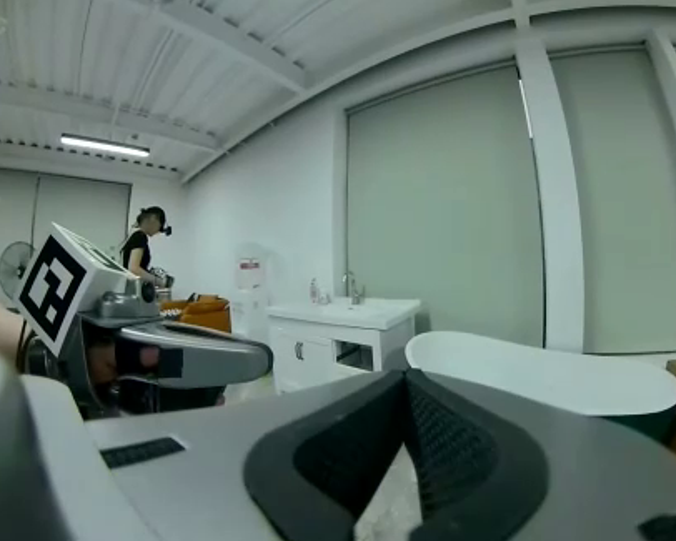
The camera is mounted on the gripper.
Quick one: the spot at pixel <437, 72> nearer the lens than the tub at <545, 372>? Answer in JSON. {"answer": false}
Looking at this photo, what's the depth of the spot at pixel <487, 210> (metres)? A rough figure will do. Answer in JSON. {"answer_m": 1.39}
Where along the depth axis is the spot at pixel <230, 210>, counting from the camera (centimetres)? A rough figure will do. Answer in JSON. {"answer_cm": 331}
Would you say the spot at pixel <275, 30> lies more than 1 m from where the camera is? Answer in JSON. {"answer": true}
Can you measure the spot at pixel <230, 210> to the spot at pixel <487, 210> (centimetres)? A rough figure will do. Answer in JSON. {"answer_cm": 307}
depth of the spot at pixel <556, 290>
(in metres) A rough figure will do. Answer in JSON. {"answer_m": 1.04}
